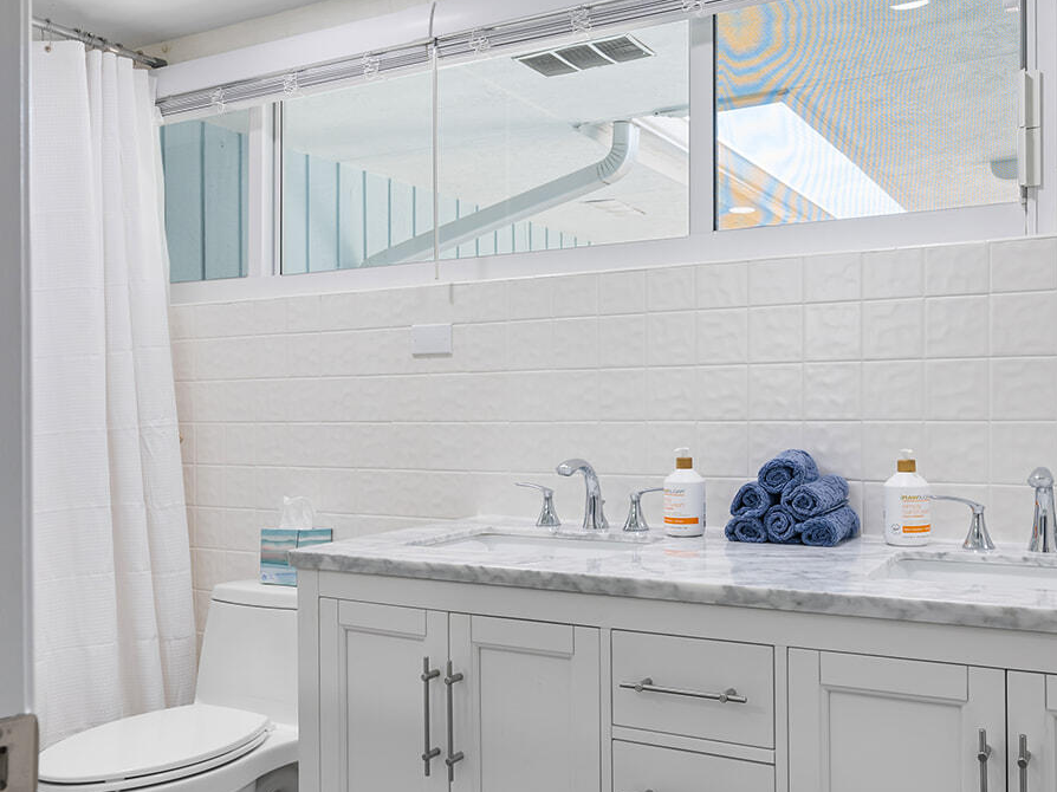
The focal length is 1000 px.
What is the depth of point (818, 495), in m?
1.754
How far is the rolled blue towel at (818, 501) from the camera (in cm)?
178.8
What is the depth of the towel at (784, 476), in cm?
183.7
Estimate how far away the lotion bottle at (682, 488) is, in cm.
189.2
